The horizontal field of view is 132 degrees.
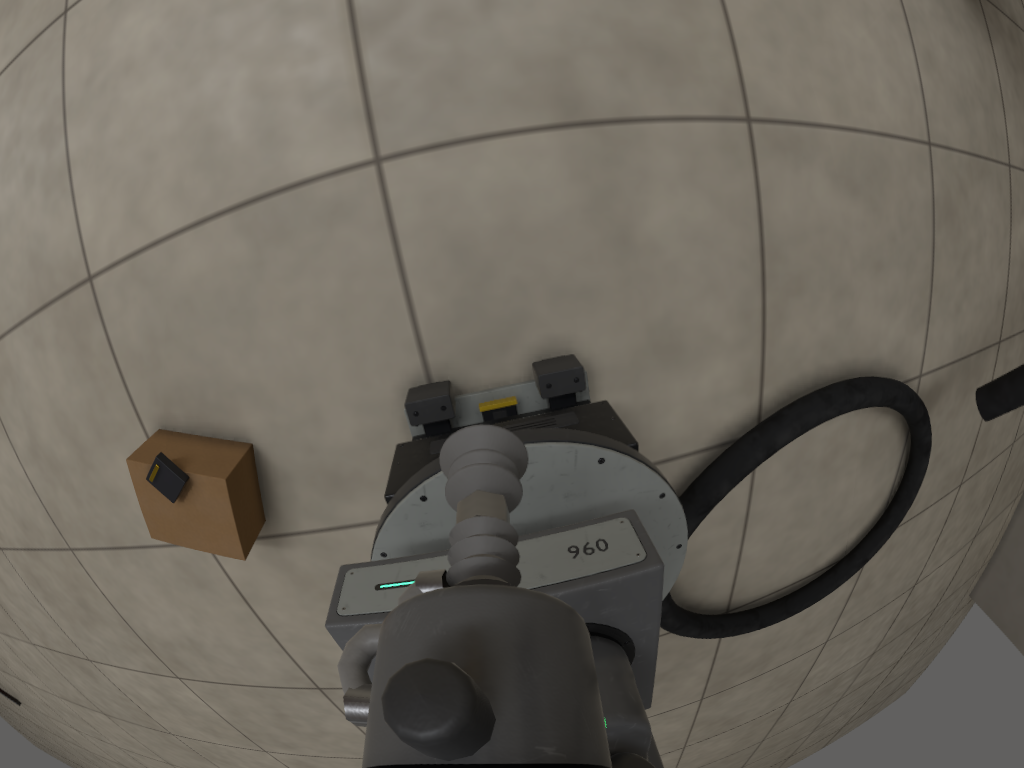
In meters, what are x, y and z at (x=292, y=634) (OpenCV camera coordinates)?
(-0.551, 0.629, 0.895)

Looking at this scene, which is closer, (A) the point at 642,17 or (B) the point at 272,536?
(A) the point at 642,17

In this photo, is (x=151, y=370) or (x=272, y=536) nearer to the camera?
(x=151, y=370)

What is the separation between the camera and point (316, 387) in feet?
2.205

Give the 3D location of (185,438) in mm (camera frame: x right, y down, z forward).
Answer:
(-599, 100, 656)

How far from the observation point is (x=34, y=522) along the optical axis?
70.6 centimetres

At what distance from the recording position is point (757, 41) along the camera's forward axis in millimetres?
520

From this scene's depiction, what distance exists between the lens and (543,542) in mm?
372

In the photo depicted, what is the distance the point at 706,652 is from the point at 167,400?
5.096ft

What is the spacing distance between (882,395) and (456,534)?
104.1cm

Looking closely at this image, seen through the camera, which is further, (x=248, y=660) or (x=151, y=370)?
(x=248, y=660)

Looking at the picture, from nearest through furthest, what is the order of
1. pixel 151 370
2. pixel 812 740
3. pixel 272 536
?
1. pixel 151 370
2. pixel 272 536
3. pixel 812 740

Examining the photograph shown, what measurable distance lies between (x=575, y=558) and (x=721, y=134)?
0.664 metres

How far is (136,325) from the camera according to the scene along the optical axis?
0.587 meters

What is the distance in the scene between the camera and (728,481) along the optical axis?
2.460 feet

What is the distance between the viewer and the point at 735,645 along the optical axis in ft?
3.709

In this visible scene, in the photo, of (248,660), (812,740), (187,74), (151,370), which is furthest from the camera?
(812,740)

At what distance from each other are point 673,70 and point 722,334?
455 millimetres

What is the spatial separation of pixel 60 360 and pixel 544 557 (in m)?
1.010

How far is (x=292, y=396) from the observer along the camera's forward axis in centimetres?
67.3

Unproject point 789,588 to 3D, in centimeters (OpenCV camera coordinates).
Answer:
(83.4, 61.4, 105.2)

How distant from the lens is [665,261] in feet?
2.158

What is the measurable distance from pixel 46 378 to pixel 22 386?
0.127 m
